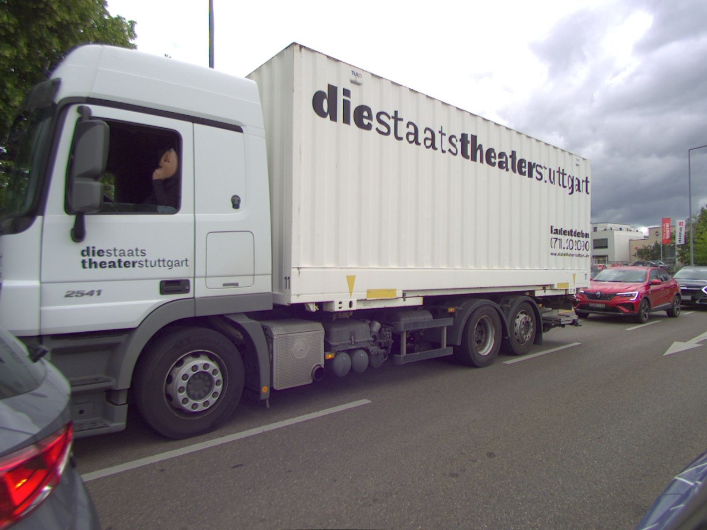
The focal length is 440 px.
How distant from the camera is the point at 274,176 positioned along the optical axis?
4.72m

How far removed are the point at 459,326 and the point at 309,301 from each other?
270 cm

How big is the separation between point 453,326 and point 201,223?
13.2 ft

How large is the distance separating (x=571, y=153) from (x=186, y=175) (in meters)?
7.56

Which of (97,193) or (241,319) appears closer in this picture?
(97,193)

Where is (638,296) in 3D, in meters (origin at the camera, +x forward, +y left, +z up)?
(12.23, -7.72, -0.82)

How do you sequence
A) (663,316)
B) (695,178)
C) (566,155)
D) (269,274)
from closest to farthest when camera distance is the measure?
(269,274) → (566,155) → (663,316) → (695,178)

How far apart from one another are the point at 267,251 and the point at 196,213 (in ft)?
3.92

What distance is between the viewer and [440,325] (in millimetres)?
6243

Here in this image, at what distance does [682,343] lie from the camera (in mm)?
8805

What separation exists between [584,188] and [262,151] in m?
6.99

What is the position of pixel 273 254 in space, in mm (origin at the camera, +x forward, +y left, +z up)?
(4710, 869, 111)

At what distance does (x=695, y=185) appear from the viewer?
3672 centimetres

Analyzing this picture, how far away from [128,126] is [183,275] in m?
1.25

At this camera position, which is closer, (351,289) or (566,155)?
(351,289)

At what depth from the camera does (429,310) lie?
6.25 m

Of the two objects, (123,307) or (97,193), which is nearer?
(97,193)

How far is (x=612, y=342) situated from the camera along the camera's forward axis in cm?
894

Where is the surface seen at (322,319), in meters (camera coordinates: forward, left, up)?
(5.29, 0.38, -0.64)

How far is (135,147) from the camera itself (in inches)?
206

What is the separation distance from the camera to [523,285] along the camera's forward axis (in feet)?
24.9

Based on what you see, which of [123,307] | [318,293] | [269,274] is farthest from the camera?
[318,293]

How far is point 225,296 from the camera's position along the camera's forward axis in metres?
3.93
